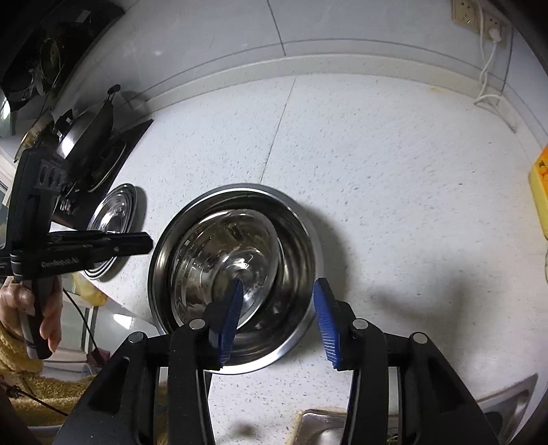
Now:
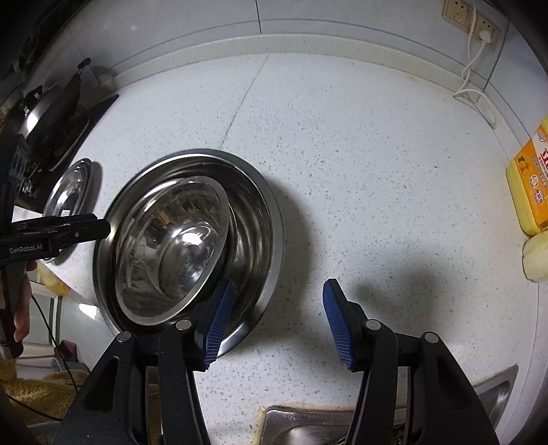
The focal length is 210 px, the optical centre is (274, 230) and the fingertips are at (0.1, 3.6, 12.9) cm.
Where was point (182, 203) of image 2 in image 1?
[232, 232]
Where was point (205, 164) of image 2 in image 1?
[250, 197]
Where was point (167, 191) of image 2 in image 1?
[217, 221]
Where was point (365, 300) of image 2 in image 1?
[394, 316]
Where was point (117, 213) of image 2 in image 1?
[170, 239]
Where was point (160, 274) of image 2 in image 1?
[213, 295]
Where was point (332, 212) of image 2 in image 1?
[366, 237]
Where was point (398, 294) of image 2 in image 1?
[424, 309]
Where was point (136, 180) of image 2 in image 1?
[187, 210]
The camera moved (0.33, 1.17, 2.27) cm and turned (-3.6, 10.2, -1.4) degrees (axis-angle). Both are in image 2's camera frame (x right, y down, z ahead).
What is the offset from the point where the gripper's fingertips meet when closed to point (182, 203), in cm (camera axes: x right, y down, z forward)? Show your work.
In image 1: (232, 232)
Lens distortion: too large to triangulate
Depth by eye ≈ 15.5 cm
Right of the camera ≈ -7.4 cm
Down from the camera ≈ -2.2 cm
Offset = (right, down, depth) − fingertips = (-7.4, -2.2, 15.5) − (0.1, 3.6, 12.9) = (-7.5, -5.8, 2.6) cm
Between the fingers? no
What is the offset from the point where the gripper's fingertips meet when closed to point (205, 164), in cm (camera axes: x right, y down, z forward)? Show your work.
In image 1: (250, 197)
Lens distortion: too large to triangulate
Depth by eye ≈ 15.3 cm
Right of the camera ≈ -5.5 cm
Down from the camera ≈ -5.2 cm
Offset = (right, down, depth) − fingertips = (-5.5, -5.2, 15.3) − (0.1, 3.6, 12.9) = (-5.6, -8.8, 2.4) cm
Between the fingers? no
